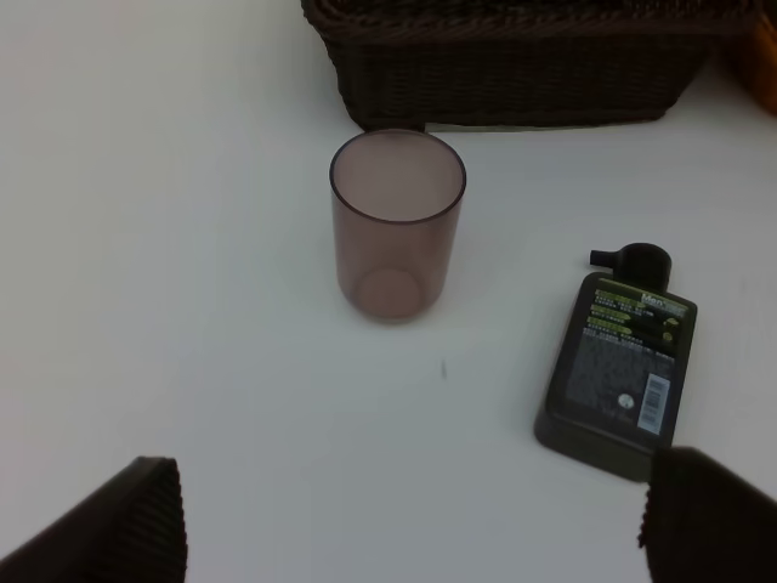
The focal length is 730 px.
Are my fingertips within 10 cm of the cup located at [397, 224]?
No.

